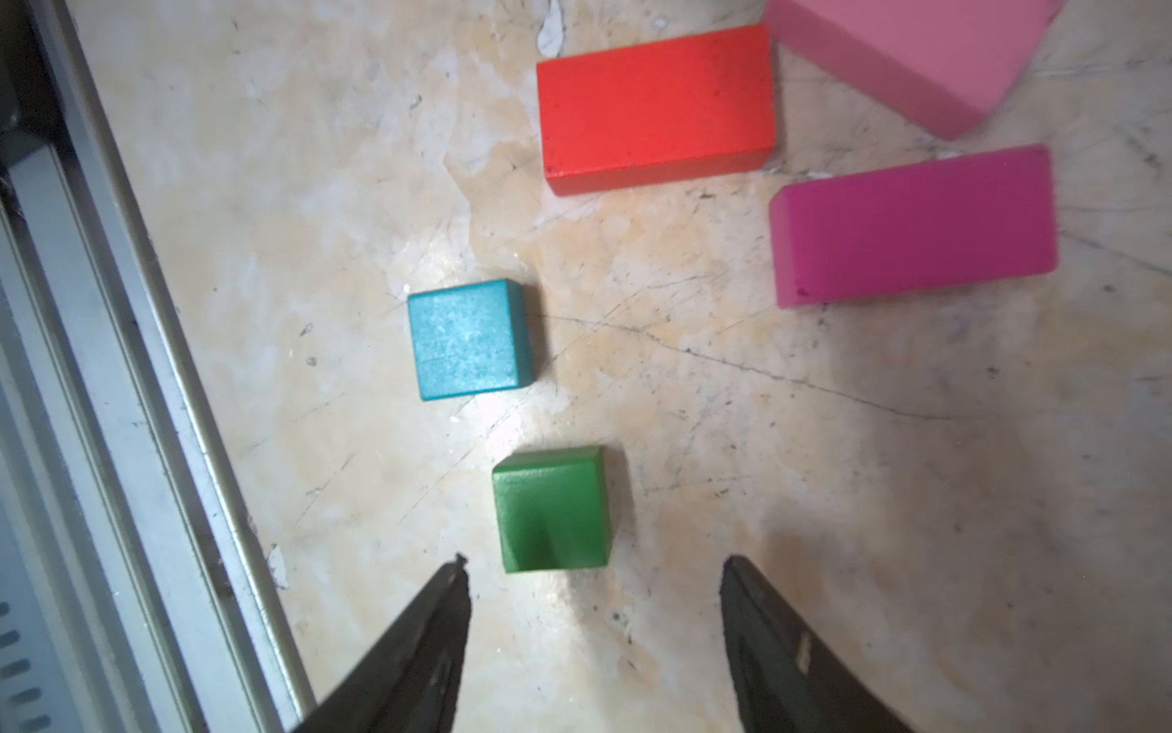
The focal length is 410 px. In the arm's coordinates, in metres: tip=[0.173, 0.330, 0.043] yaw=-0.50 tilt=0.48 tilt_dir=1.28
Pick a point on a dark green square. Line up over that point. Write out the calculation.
Dark green square: at (550, 508)
Going straight down, the gripper lands at: (597, 557)
Error right in the image ≈ -0.013 m
Error up in the image ≈ 0.013 m
Image right, in the arm's axes = (cos(yaw), sin(yaw)) = (cos(-0.50), sin(-0.50)) = (0.878, -0.479)
Image up, in the arm's axes = (-sin(yaw), cos(yaw)) = (0.479, 0.878)
Move = error right · image right + error up · image up = -0.013 · (0.878, -0.479) + 0.013 · (0.479, 0.878) = (-0.005, 0.018) m
New position = tip + move = (0.173, 0.330) + (-0.005, 0.018) = (0.168, 0.348) m
Length of the move = √((-0.005)² + 0.018²) = 0.019 m
Lined up to begin with (within 0.02 m)? 0.019 < 0.02, so yes
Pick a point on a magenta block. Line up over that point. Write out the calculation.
Magenta block: at (913, 226)
Going straight down, the gripper lands at: (597, 557)
Error right in the image ≈ 0.079 m
Error up in the image ≈ 0.083 m
Image right, in the arm's axes = (cos(yaw), sin(yaw)) = (cos(-0.50), sin(-0.50)) = (0.878, -0.479)
Image up, in the arm's axes = (-sin(yaw), cos(yaw)) = (0.479, 0.878)
Move = error right · image right + error up · image up = 0.079 · (0.878, -0.479) + 0.083 · (0.479, 0.878) = (0.109, 0.035) m
New position = tip + move = (0.173, 0.330) + (0.109, 0.035) = (0.282, 0.365) m
Length of the move = √(0.109² + 0.035²) = 0.114 m
Lined up to begin with (within 0.02 m)? 0.114 ≥ 0.02, so no
